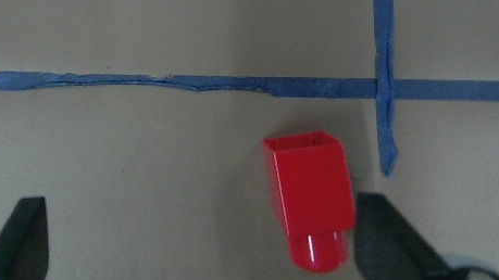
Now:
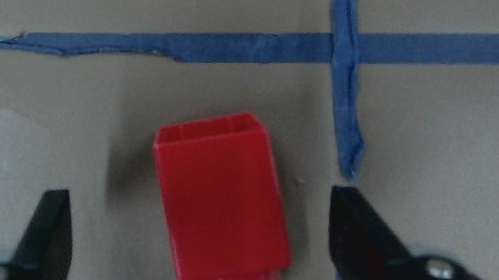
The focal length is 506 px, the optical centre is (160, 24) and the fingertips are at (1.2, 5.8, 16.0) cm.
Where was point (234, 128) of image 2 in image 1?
[315, 142]
